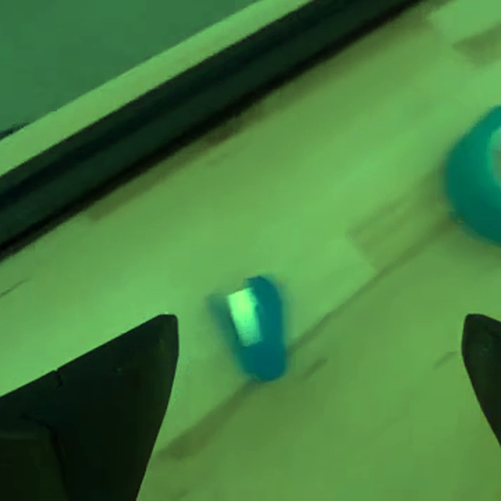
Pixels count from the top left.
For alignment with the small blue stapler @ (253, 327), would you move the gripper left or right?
left
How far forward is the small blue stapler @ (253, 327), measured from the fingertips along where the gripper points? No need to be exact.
about 49 millimetres
